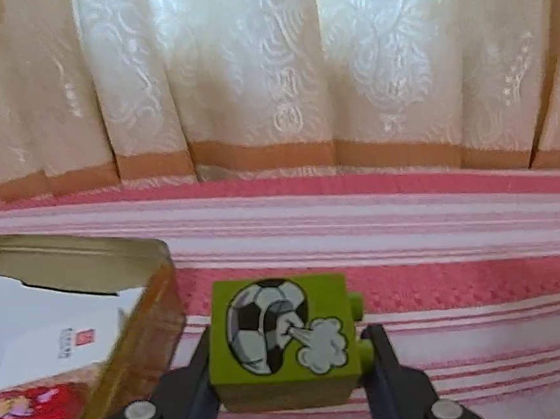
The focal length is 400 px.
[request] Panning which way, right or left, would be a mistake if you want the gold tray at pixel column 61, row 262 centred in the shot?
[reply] right
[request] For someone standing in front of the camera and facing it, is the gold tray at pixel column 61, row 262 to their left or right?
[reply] right
